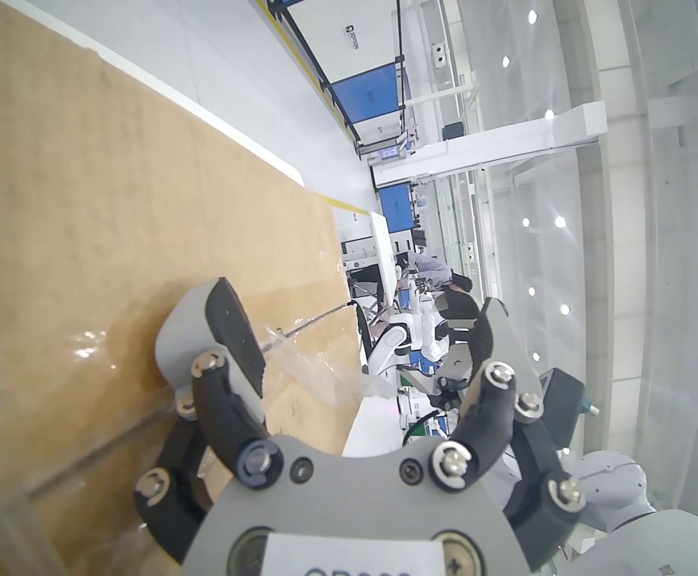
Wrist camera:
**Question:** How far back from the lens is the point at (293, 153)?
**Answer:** 229cm

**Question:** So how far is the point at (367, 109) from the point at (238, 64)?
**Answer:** 338cm

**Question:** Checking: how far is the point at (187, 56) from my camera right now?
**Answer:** 115cm

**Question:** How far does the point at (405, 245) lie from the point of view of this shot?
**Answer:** 306cm

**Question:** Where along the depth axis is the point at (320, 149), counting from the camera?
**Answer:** 308cm

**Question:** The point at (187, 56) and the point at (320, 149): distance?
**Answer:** 205cm

